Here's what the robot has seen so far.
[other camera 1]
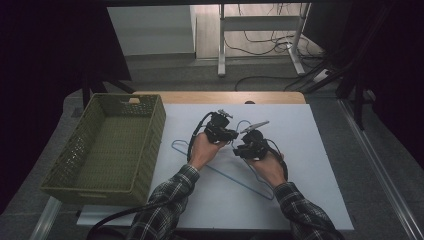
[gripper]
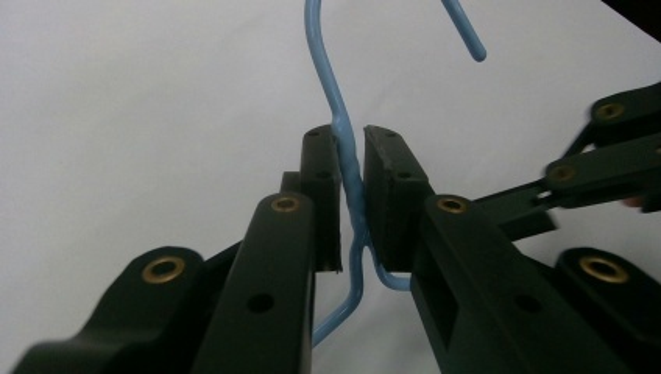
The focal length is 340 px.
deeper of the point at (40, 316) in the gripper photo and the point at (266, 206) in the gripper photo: point at (40, 316) in the gripper photo
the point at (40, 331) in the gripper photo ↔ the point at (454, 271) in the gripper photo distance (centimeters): 14.5
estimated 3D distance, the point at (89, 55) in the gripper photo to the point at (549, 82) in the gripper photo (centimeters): 28.3
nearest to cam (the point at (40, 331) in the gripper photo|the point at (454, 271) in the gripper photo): point at (454, 271) in the gripper photo
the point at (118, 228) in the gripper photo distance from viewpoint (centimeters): 14.0
